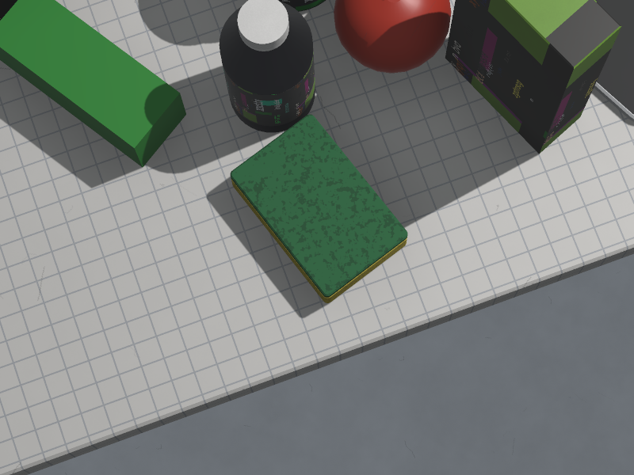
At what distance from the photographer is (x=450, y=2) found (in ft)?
3.745

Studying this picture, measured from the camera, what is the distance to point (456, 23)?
1.059 meters

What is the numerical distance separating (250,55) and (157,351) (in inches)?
8.15

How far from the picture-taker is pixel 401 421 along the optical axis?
2006mm

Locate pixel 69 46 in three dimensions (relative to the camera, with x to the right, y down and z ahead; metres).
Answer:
(-0.159, -0.123, 1.090)

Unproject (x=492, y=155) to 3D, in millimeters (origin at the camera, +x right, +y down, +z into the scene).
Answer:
(115, -54, 1117)

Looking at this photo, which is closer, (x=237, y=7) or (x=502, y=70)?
(x=502, y=70)

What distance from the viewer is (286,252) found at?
1097 mm

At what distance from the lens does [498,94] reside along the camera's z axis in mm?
1094

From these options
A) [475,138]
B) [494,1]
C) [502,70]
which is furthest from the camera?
[475,138]

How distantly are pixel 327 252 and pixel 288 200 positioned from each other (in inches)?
1.66

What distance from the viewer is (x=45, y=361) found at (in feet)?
3.576

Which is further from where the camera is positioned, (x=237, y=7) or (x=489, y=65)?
(x=237, y=7)

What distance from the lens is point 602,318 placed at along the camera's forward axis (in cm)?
203.1

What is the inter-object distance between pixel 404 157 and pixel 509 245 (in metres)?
0.089

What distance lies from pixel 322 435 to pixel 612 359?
35.7 cm

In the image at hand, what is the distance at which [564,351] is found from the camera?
202.2 cm
